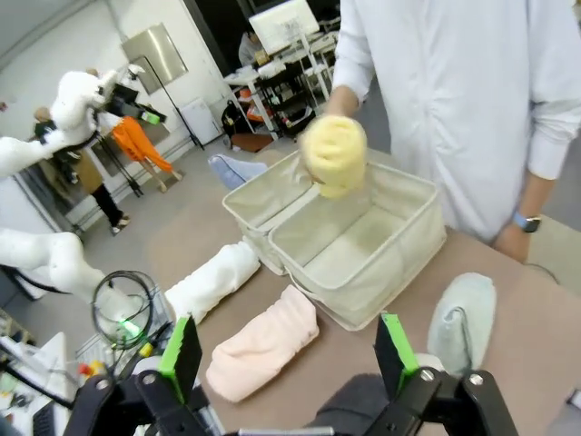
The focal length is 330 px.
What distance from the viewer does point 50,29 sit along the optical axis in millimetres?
2861

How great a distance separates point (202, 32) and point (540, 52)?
14.652 feet

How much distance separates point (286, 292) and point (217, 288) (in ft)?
0.59

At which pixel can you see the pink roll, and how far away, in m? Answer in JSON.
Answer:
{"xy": [263, 344], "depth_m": 0.541}

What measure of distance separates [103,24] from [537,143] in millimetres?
4670

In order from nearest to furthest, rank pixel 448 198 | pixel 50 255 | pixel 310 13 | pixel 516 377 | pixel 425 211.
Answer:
1. pixel 516 377
2. pixel 425 211
3. pixel 448 198
4. pixel 50 255
5. pixel 310 13

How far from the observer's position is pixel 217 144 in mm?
4162

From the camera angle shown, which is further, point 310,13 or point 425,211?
point 310,13

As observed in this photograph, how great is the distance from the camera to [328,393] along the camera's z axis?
19.55 inches

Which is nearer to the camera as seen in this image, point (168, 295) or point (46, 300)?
point (168, 295)

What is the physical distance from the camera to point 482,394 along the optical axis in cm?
7.8

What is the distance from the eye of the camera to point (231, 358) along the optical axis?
1.721ft

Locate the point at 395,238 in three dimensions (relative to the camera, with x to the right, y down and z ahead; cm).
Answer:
(16.5, 2.0, 50.4)

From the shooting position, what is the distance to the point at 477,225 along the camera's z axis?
2.063 ft

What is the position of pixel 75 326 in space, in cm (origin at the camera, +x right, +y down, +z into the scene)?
(-201.6, 94.5, 252.0)

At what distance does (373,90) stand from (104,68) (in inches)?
134.34

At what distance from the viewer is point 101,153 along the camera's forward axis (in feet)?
12.65

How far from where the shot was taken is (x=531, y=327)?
41.8 cm
